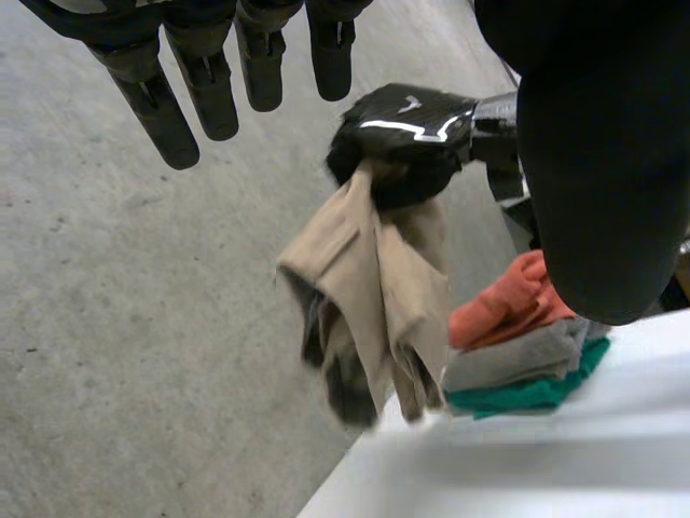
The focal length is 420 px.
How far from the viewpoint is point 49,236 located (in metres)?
0.579

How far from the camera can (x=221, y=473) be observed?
24.58 inches

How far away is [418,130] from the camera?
318mm

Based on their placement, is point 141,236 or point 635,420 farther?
point 141,236

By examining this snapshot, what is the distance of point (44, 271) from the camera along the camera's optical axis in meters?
0.561

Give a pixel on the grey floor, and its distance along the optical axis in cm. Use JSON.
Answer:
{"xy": [130, 325], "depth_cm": 61.1}

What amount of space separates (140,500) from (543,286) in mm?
599

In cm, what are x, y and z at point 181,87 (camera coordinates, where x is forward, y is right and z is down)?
(82.1, -32.1, -34.1)

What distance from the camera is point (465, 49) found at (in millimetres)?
2034

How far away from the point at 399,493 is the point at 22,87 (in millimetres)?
803

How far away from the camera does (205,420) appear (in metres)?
0.635

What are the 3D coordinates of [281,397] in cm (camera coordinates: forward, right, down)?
(73.7, -11.2, 23.5)

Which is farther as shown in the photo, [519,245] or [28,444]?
[519,245]

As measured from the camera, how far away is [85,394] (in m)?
0.545

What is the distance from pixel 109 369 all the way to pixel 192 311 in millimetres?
148

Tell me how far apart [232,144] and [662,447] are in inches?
32.43

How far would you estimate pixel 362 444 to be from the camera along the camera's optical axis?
78.0 centimetres

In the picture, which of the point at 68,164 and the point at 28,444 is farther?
the point at 68,164
